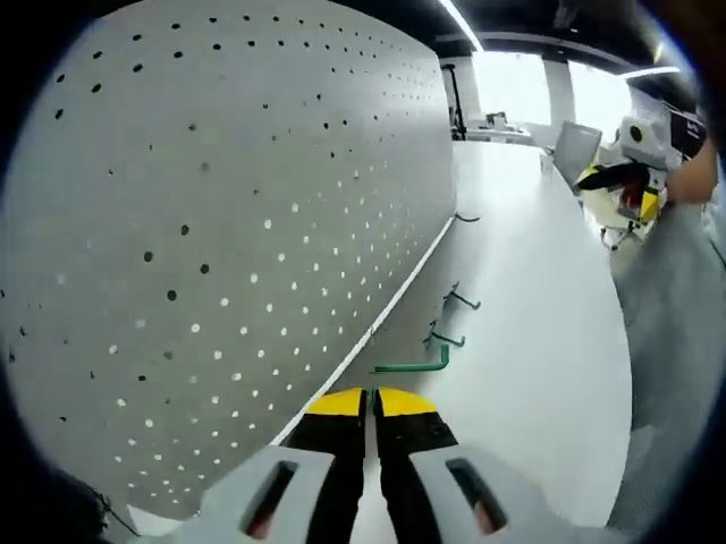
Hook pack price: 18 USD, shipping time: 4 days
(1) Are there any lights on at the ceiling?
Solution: Yes, there are lit strip lights overhead.
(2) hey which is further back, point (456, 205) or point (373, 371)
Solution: point (456, 205)
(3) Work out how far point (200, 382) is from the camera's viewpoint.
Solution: 11.9 cm
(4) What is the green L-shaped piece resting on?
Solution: The pale tabletop
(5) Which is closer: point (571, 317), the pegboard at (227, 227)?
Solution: the pegboard at (227, 227)
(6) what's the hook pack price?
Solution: 18 USD
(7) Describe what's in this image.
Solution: A fisheye view from a gripper with yellow-tipped fingers shows a pale table with a green L-shaped piece and some hooks on it, beside an upright perforated board in an office-like room.
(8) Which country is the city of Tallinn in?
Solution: Estonia
